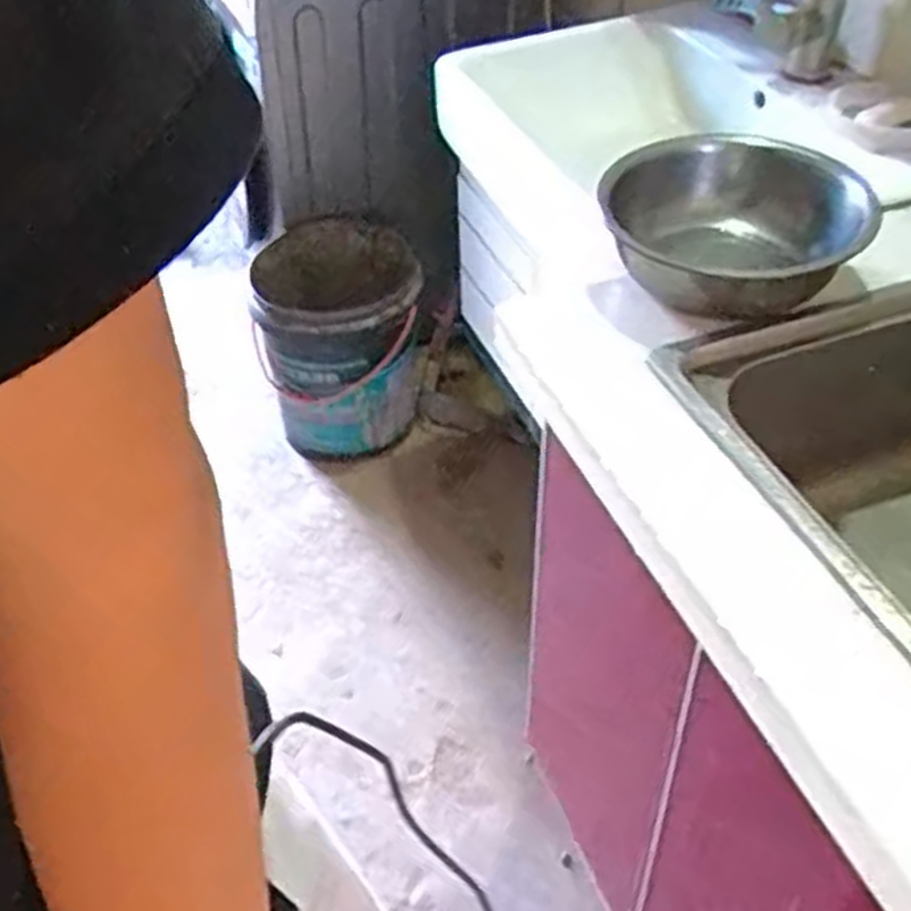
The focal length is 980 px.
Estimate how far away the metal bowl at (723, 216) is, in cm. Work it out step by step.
Edges: (597, 200), (882, 221)
Real size ≈ 26.2 cm
Apparent size = √((882 - 597)² + (221 - 200)²) = 286 px
Distance from the camera = focal length × real size / apparent size = 980 × 26.2 / 286 = 89.8 cm
